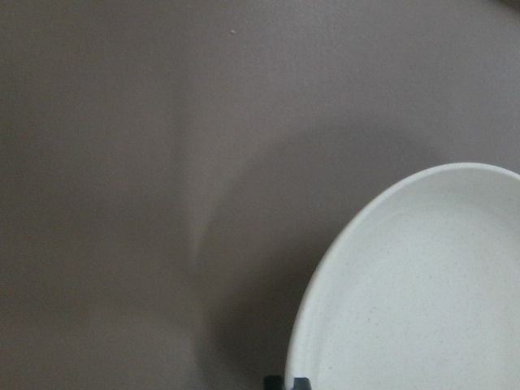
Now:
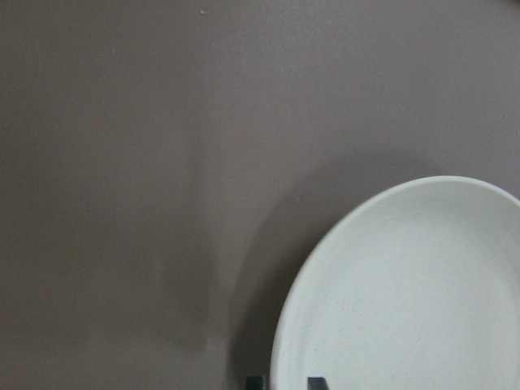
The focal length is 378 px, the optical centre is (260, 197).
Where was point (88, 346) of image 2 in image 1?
[120, 342]
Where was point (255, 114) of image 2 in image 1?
[274, 122]
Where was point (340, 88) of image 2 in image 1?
[354, 96]
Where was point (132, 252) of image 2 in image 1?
[160, 254]
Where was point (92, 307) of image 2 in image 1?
[123, 306]
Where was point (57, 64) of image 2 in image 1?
[89, 75]
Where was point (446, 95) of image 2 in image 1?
[455, 101]
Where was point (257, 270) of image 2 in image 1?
[275, 270]
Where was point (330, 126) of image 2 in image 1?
[345, 132]
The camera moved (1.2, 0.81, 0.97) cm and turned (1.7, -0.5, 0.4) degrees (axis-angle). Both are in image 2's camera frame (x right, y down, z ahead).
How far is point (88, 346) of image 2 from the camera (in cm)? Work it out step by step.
In image 1: (120, 342)
Lens distortion: small
With the camera's turn undone = (120, 342) rotated by (-1.7, 0.5, -0.4) degrees = (123, 356)
Shift in x = 123 − 88 = 35 px
Pixels from centre = 123 − 260 = -137 px
Depth = (focal length × move right − pixels from centre × move ahead) ÷ shift = (378 × 1.2 − (-137) × 0.97) ÷ 35 = (453.6 − (-132.89)) ÷ 35 = 586.49 ÷ 35 = 16.8 cm
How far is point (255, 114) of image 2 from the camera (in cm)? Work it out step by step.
In image 1: (274, 122)
Lens distortion: small
With the camera's turn undone = (274, 122) rotated by (-1.7, 0.5, -0.4) degrees = (277, 133)
Shift in x = 277 − 255 = 22 px
Pixels from centre = 277 − 260 = 17 px
Depth = (focal length × move right − pixels from centre × move ahead) ÷ shift = (378 × 1.2 − 17 × 0.97) ÷ 22 = (453.6 − 16.49) ÷ 22 = 437.11 ÷ 22 = 19.9 cm
